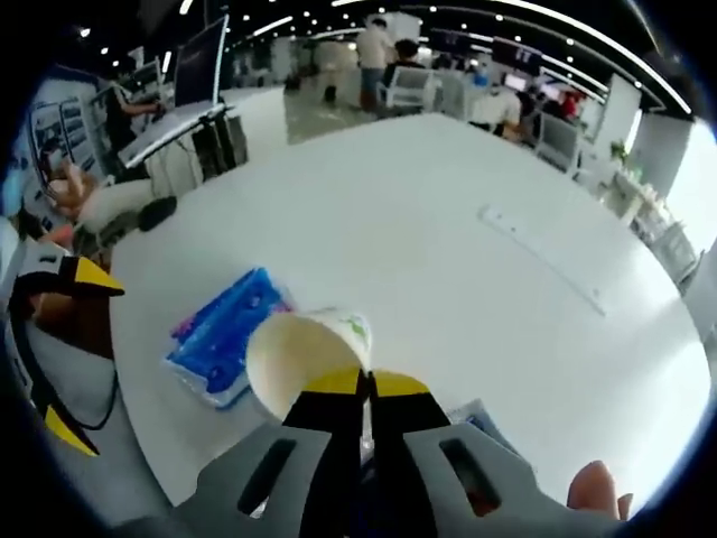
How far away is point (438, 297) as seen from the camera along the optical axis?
0.254m

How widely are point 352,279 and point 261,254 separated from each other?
0.405ft

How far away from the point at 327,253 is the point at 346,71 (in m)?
4.559

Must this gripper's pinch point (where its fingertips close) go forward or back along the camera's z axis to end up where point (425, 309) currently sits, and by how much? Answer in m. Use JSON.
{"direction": "forward", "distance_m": 0.116}

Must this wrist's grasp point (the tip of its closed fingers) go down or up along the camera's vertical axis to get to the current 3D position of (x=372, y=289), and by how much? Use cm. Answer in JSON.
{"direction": "up", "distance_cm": 2.8}

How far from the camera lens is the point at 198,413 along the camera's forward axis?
0.503ft

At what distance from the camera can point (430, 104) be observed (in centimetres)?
243.7

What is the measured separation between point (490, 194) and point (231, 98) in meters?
2.065

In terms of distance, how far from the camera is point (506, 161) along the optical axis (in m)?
0.550

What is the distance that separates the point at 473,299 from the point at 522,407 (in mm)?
138

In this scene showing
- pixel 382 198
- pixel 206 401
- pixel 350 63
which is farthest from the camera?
pixel 350 63

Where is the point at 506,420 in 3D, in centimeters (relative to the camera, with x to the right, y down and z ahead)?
(13.8, 15.0, 16.0)

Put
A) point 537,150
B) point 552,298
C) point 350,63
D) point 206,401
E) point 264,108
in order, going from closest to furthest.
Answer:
point 206,401 < point 552,298 < point 264,108 < point 537,150 < point 350,63

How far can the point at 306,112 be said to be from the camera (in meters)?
3.328

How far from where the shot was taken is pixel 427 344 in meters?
0.218

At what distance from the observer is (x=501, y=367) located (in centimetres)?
19.8

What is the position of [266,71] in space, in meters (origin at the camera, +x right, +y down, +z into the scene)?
(-1.812, -3.596, 3.058)

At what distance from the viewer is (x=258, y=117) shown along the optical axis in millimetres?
1442

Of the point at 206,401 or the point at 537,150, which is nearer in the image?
the point at 206,401

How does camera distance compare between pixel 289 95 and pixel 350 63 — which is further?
pixel 289 95

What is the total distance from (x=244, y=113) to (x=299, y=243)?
1711 mm

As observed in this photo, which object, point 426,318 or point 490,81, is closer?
point 426,318

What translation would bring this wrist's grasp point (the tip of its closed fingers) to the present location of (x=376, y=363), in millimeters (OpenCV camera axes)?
(1, 36, 77)

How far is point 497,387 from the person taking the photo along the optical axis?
18.5 centimetres

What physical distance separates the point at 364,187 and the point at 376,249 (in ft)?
0.488

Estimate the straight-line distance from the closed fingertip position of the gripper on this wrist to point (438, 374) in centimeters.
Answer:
10.3

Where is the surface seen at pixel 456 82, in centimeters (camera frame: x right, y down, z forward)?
(101.0, -197.4, 187.7)
